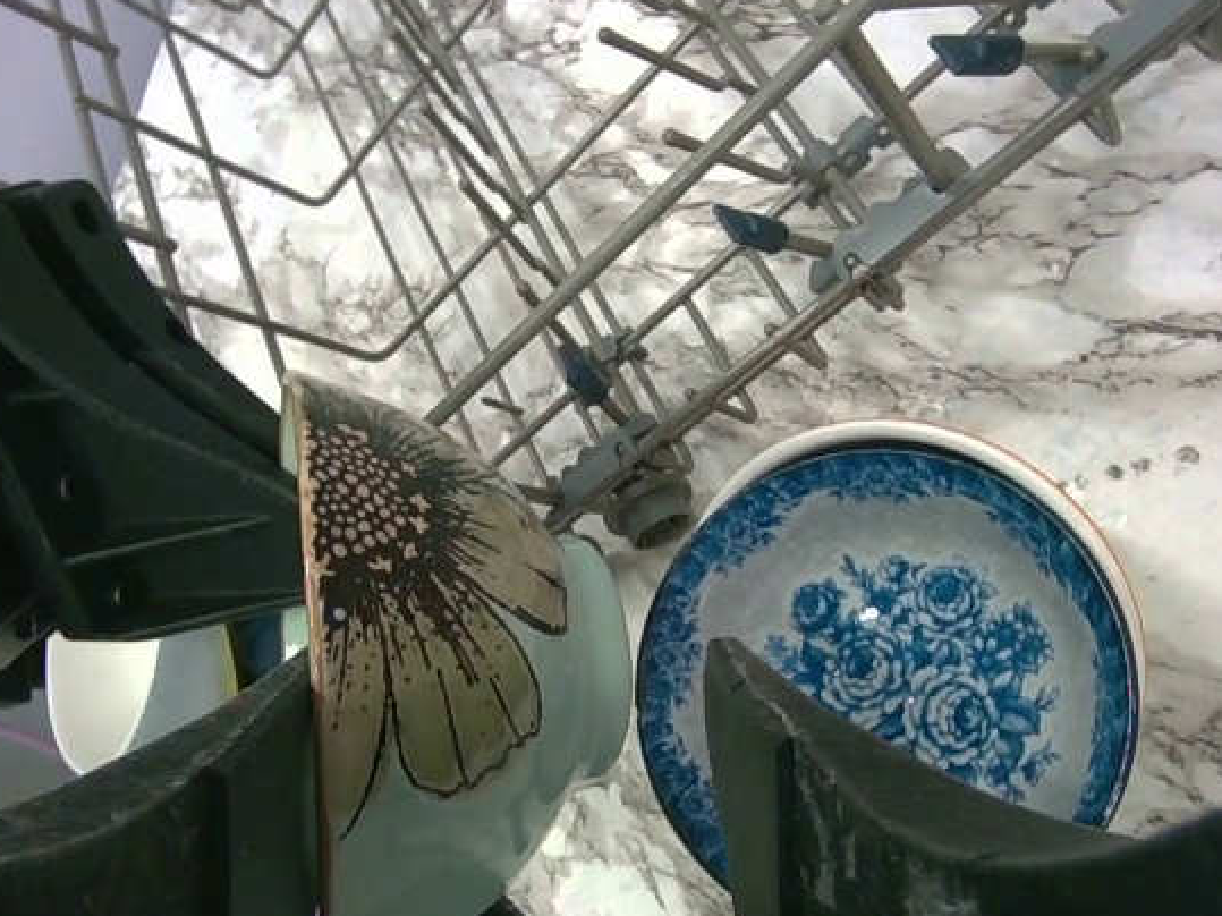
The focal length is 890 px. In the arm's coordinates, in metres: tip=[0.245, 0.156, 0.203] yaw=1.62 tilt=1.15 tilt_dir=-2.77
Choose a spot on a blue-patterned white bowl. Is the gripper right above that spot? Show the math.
Blue-patterned white bowl: at (898, 579)
Spot straight below the gripper: (536, 655)
Gap right in the picture ≈ 0.020 m
Gap up in the picture ≈ 0.024 m
Picture right, in the arm's axes = (cos(yaw), sin(yaw)) = (cos(1.62), sin(1.62)) = (-0.049, 0.999)
Picture up, in the arm's axes = (-sin(yaw), cos(yaw)) = (-0.999, -0.049)
Move = gap right * picture right + gap up * picture up = 0.020 * (-0.049, 0.999) + 0.024 * (-0.999, -0.049) = (-0.025, 0.019) m
Goal = tip + move = (0.245, 0.156) + (-0.025, 0.019) = (0.220, 0.175) m
Length of the move = sqrt((-0.025)^2 + 0.019^2) = 0.031 m
Lined up (within 0.02 m)? 0.031 >= 0.02, so no
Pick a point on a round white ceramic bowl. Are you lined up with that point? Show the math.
Round white ceramic bowl: at (860, 431)
Spot straight below the gripper: (536, 655)
Gap right in the picture ≈ 0.027 m
Gap up in the picture ≈ 0.056 m
Picture right, in the arm's axes = (cos(yaw), sin(yaw)) = (cos(1.62), sin(1.62)) = (-0.049, 0.999)
Picture up, in the arm's axes = (-sin(yaw), cos(yaw)) = (-0.999, -0.049)
Move = gap right * picture right + gap up * picture up = 0.027 * (-0.049, 0.999) + 0.056 * (-0.999, -0.049) = (-0.057, 0.024) m
Goal = tip + move = (0.245, 0.156) + (-0.057, 0.024) = (0.188, 0.180) m
Length of the move = sqrt((-0.057)^2 + 0.024^2) = 0.062 m
Lined up (within 0.02 m)? 0.062 >= 0.02, so no
